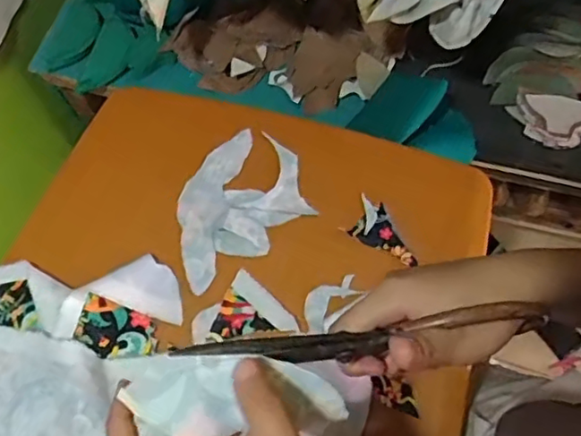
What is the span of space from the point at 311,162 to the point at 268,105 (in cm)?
19.4

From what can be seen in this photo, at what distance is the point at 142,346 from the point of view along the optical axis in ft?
1.918

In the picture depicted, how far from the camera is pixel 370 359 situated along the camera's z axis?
34.2 centimetres

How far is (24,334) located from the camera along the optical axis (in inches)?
24.07

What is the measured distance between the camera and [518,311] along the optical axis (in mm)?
309

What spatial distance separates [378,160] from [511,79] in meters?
0.247

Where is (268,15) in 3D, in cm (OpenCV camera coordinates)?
(-3.2, -29.3, 84.6)

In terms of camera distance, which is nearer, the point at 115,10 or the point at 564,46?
the point at 564,46

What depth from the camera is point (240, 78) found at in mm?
828

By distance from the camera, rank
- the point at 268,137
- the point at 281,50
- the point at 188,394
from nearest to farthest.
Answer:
1. the point at 188,394
2. the point at 268,137
3. the point at 281,50

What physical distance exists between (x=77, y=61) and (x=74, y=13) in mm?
81

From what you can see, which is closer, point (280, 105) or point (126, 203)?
point (126, 203)

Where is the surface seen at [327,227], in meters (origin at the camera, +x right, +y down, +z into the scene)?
(0.038, 0.009, 0.634)

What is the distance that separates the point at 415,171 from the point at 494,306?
36.1cm

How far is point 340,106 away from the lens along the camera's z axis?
815 mm

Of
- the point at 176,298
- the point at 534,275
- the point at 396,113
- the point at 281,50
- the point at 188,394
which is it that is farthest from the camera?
the point at 281,50

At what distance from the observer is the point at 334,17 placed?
0.843 metres

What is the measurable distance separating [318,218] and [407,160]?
118 mm

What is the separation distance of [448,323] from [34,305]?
1.516 ft

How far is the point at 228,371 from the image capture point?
1.002 ft

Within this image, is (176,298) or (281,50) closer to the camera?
(176,298)

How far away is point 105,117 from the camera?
27.58 inches

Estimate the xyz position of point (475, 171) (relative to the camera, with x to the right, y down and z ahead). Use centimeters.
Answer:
(19.9, -5.2, 64.7)
